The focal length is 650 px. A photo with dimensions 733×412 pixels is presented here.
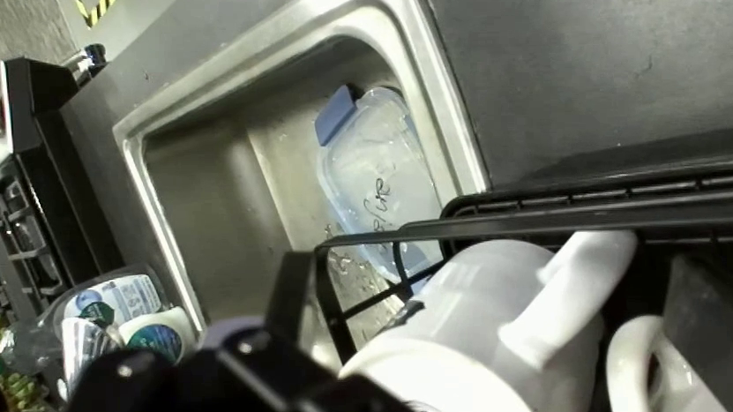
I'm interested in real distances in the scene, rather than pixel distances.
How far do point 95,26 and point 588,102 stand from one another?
2989 mm

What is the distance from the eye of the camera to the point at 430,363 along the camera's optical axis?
22.6 cm

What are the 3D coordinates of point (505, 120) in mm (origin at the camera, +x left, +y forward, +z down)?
(-77, 358, -48)

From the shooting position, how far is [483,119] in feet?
1.211

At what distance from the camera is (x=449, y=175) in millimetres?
394

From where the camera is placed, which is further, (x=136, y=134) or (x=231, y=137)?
(x=231, y=137)

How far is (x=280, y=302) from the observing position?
130mm

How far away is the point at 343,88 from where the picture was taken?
635 millimetres

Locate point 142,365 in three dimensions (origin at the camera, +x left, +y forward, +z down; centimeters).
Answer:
(3.6, 10.4, 2.6)

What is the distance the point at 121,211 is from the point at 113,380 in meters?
0.811

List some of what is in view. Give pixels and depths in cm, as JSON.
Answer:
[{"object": "steel sink", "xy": [417, 40], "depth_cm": 37.1}]

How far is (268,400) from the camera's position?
9.9 cm

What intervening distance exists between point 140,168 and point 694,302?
0.704 metres

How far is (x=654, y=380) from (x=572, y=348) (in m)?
0.031

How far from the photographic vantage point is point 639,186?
0.258 meters

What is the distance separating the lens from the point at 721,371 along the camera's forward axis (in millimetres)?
135

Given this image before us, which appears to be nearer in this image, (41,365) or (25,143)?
(41,365)

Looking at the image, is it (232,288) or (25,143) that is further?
(25,143)
